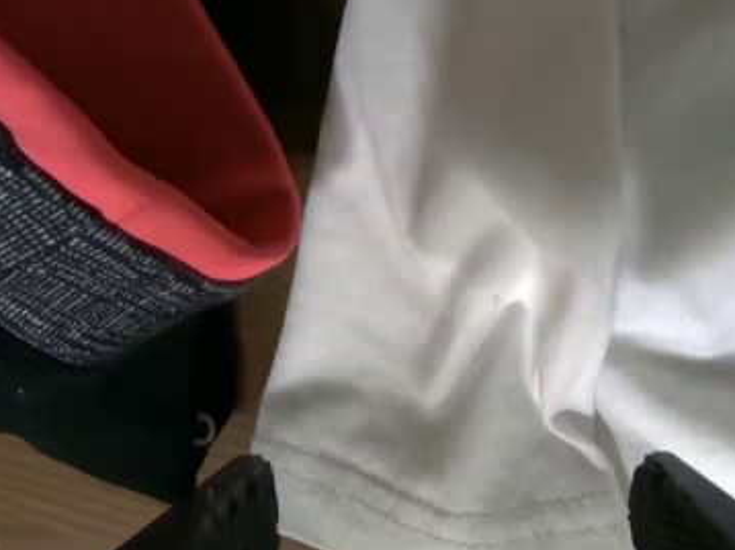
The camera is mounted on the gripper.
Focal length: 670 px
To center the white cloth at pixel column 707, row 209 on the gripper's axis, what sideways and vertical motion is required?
4.8 centimetres to the right, 2.5 centimetres up.
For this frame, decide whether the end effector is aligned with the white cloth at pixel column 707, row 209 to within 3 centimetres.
Nope.
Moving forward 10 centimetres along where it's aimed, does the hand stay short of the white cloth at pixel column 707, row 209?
Nope.
